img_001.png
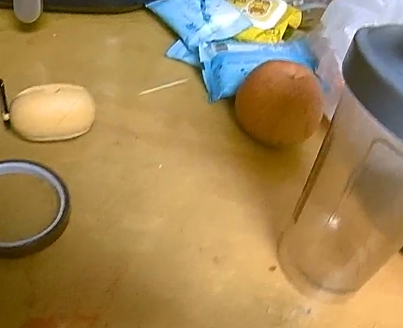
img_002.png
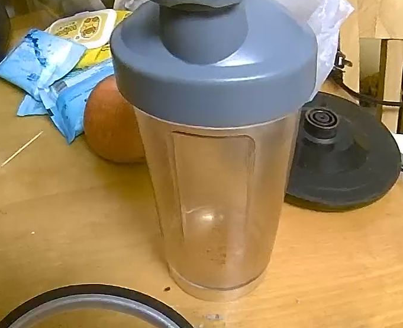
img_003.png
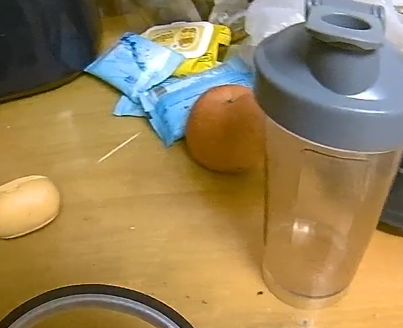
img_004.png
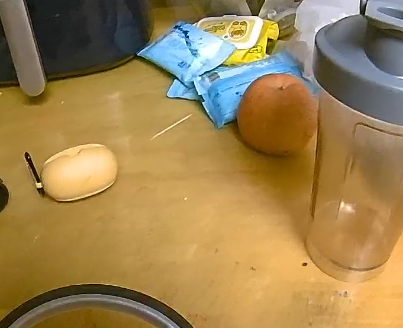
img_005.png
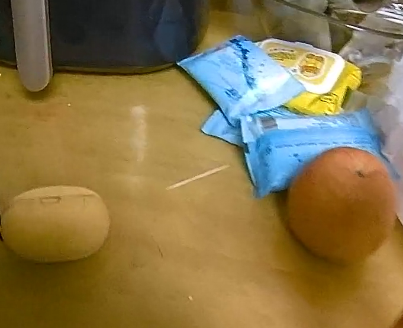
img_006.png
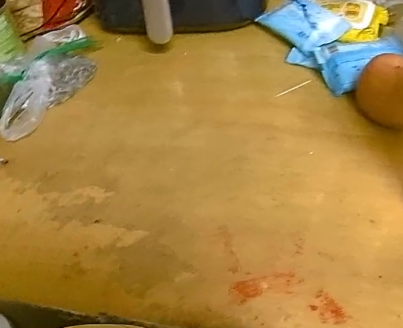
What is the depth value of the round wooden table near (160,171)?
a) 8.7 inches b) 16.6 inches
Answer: b
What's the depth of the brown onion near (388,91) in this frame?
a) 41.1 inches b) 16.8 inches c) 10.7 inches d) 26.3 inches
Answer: b
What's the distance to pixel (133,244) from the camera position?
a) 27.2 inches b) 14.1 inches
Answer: b
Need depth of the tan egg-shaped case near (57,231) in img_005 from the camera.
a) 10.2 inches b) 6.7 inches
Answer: a
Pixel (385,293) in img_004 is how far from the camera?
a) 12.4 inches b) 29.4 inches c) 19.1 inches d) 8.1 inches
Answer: a
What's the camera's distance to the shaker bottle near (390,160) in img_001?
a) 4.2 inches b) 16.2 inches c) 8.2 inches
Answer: c
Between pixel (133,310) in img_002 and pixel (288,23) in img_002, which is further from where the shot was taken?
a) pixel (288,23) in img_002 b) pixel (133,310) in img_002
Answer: a
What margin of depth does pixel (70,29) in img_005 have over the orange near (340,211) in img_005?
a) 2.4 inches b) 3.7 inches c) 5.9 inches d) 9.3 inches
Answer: c
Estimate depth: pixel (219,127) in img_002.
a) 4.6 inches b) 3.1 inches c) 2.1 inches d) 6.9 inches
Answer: d
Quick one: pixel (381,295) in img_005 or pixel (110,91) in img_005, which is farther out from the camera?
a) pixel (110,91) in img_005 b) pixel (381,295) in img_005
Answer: a
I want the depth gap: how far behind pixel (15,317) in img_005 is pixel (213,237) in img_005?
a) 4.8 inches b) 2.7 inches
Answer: b
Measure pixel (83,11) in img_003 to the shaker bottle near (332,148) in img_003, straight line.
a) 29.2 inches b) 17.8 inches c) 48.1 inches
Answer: b
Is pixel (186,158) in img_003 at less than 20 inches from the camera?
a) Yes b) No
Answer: a
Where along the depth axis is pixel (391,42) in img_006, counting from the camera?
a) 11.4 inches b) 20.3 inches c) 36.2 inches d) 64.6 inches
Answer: b
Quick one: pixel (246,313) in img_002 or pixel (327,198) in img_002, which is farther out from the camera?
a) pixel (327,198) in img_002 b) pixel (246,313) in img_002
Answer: a
